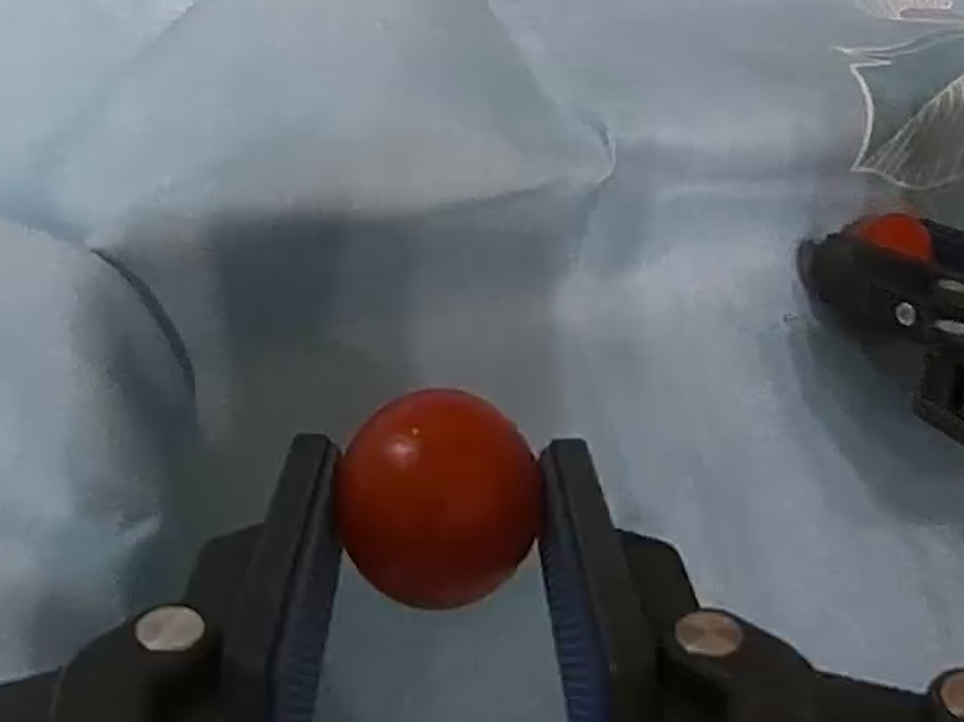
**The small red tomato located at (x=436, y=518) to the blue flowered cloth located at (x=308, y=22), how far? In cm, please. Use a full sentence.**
From the small red tomato located at (x=436, y=518) to the blue flowered cloth located at (x=308, y=22) it is 11.8 cm.

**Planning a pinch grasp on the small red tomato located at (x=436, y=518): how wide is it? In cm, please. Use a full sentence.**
A gripper closing on the small red tomato located at (x=436, y=518) needs an opening of about 2.9 cm.

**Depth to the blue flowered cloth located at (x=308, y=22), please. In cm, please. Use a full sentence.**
The estimated depth of the blue flowered cloth located at (x=308, y=22) from the camera is 18.8 cm.

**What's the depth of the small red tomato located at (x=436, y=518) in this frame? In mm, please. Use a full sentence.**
The depth of the small red tomato located at (x=436, y=518) is 110 mm.

